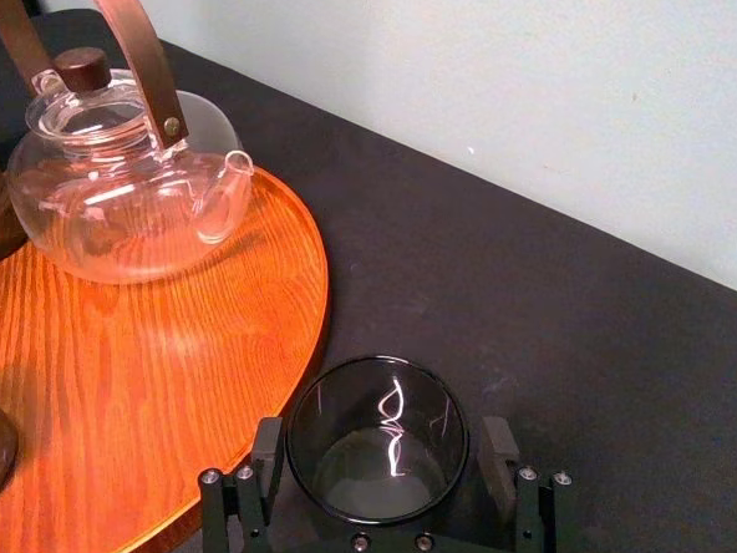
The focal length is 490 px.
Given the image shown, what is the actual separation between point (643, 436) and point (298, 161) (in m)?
0.310

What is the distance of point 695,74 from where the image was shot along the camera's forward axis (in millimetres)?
253

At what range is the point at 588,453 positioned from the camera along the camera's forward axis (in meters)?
0.222

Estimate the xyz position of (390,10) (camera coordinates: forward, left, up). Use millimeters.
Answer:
(356, -16, 192)

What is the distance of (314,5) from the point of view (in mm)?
405

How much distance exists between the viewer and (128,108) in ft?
0.903

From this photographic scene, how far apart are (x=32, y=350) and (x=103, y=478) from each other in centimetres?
10.3

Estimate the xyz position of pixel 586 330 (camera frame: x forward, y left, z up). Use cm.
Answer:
(27.1, -12.1, -3.0)

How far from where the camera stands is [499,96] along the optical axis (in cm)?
33.4

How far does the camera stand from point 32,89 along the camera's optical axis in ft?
0.987

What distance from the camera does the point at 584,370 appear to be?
253mm

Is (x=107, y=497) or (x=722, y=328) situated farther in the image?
(x=722, y=328)

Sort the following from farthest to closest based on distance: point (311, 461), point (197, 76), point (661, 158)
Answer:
point (197, 76)
point (661, 158)
point (311, 461)

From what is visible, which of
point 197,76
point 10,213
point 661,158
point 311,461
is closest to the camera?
point 311,461

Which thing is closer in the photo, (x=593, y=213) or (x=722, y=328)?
(x=722, y=328)

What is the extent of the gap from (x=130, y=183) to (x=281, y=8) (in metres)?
0.256

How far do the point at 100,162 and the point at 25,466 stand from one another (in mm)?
157

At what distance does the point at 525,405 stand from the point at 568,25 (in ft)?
0.702

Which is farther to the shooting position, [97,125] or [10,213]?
[10,213]

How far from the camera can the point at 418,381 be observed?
0.641 feet

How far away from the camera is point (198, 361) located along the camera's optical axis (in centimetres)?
26.6

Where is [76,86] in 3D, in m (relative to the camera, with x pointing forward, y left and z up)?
(0.262, 0.157, 0.102)

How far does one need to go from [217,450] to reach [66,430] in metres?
0.080
